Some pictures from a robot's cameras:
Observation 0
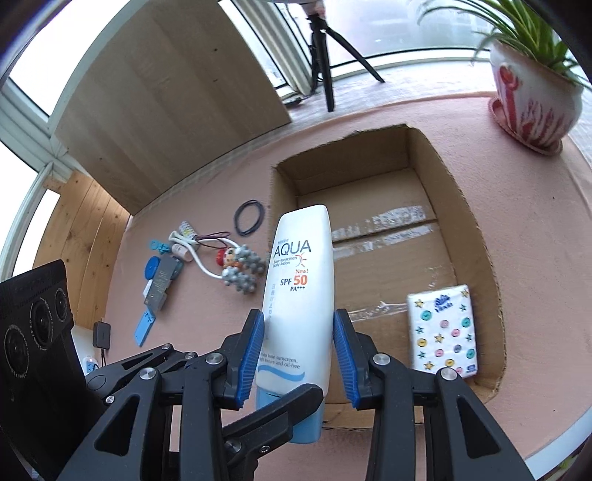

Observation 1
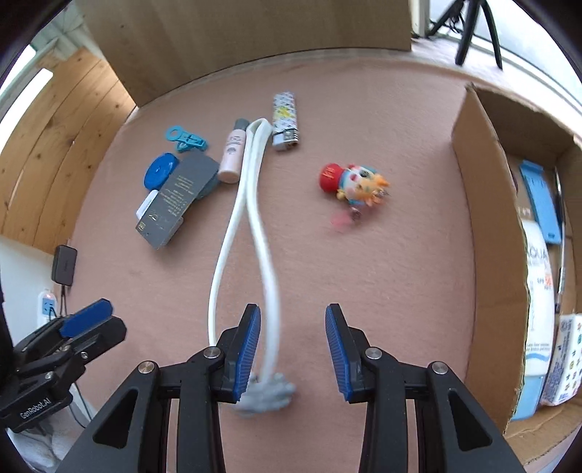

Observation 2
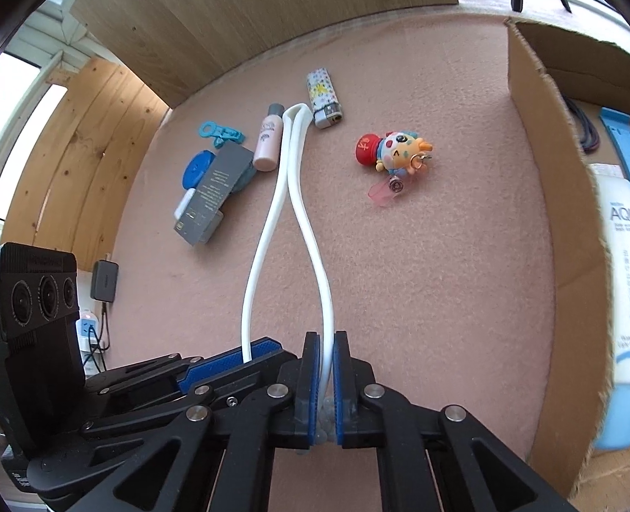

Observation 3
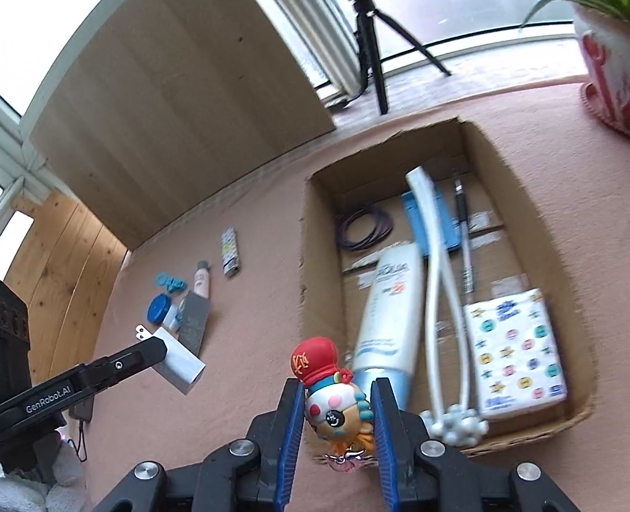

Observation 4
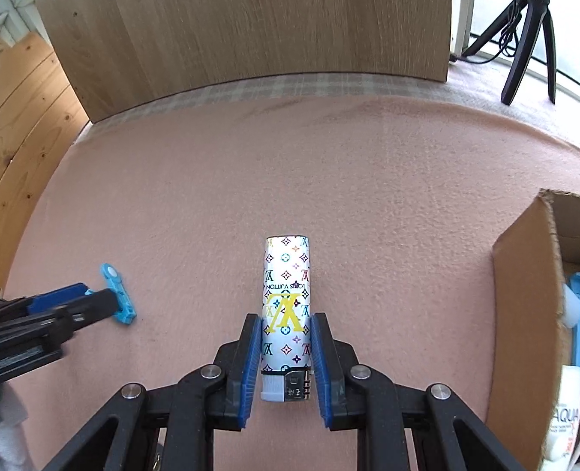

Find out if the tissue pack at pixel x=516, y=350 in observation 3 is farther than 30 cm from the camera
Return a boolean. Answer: False
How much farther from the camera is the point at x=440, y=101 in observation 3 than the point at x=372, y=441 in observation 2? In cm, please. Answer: 33.8
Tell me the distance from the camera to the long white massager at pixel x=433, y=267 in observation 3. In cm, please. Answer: 20.6
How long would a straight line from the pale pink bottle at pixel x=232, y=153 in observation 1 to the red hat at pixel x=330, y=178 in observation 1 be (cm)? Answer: 8.9
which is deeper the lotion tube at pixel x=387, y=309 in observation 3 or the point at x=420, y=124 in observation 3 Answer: point at x=420, y=124 in observation 3
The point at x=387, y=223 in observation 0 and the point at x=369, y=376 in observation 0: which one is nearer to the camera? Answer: point at x=369, y=376 in observation 0
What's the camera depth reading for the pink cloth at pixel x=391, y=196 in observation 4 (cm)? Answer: 16.9
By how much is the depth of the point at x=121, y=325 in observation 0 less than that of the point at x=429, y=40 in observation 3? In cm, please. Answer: 8.9
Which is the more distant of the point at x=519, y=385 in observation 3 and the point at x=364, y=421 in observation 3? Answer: point at x=519, y=385 in observation 3
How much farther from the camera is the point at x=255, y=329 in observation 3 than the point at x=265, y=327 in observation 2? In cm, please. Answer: 15.0
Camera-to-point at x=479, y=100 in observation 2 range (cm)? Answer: 13.7
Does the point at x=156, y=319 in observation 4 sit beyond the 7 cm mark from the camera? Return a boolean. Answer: True
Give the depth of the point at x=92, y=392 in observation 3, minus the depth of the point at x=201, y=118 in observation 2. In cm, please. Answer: -18.8
